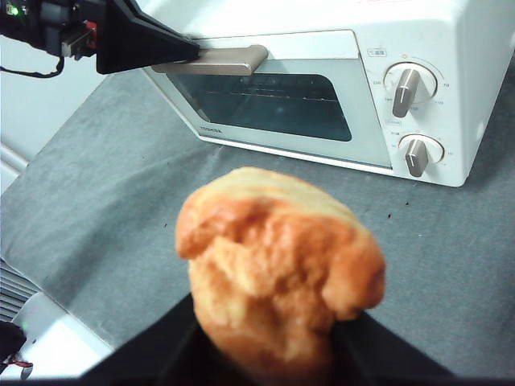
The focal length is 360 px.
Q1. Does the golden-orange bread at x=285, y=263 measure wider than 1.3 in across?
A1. Yes.

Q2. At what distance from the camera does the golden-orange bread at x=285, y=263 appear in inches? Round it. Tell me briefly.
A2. 3 in.

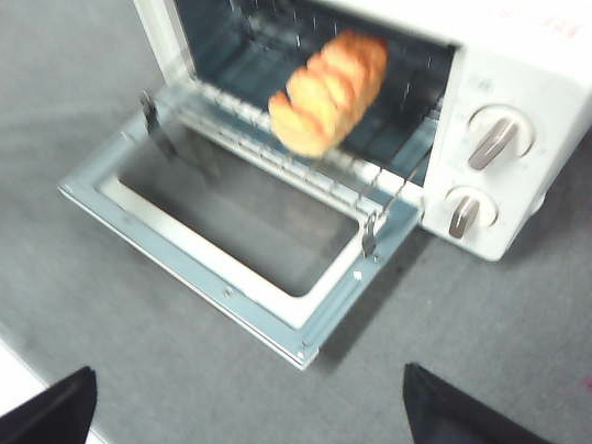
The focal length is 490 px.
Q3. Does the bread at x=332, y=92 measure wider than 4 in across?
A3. No.

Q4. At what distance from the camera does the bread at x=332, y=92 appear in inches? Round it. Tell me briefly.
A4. 15 in.

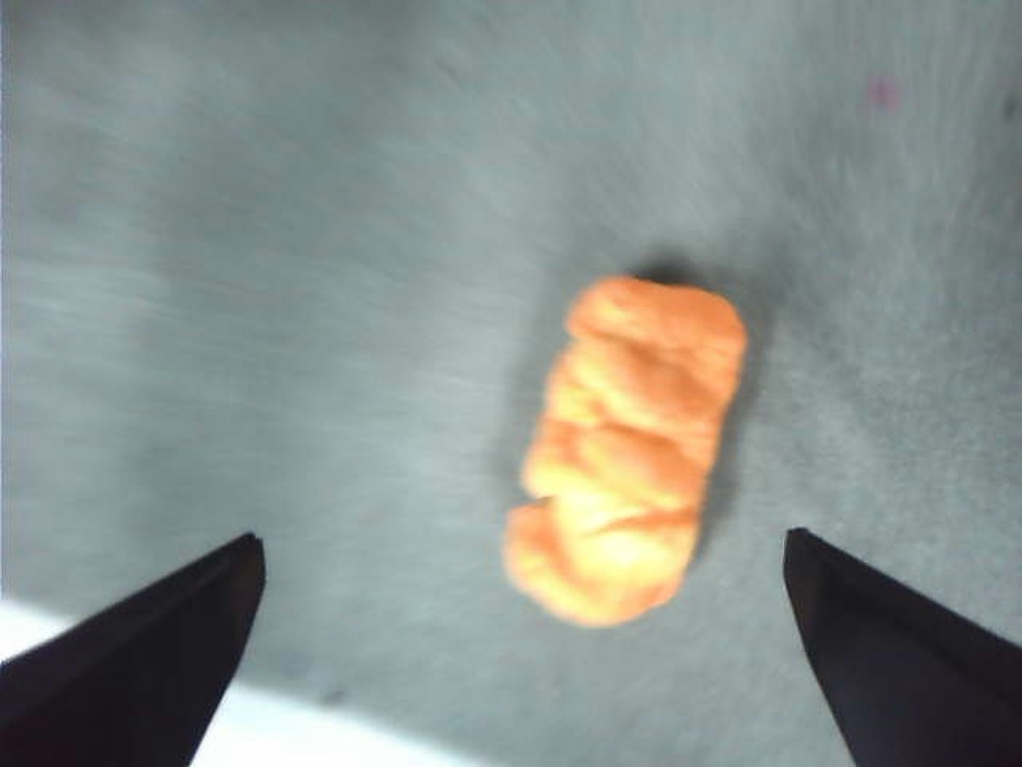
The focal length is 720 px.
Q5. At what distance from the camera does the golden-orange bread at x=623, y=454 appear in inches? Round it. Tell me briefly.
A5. 8 in.

